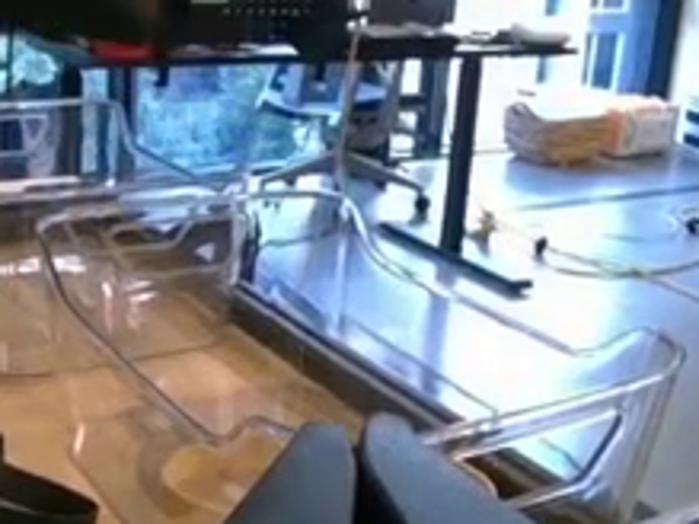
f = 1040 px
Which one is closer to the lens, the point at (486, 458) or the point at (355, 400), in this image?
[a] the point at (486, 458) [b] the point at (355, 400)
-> a
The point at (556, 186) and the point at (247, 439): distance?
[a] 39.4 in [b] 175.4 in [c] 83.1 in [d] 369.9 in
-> b
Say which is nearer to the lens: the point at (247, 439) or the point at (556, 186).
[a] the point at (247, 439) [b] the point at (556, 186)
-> a
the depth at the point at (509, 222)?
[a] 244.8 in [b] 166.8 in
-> b
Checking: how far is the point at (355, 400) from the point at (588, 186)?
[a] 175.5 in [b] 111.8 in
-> a
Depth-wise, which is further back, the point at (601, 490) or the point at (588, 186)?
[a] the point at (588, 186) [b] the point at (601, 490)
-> a
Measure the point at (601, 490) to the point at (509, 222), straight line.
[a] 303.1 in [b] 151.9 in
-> b
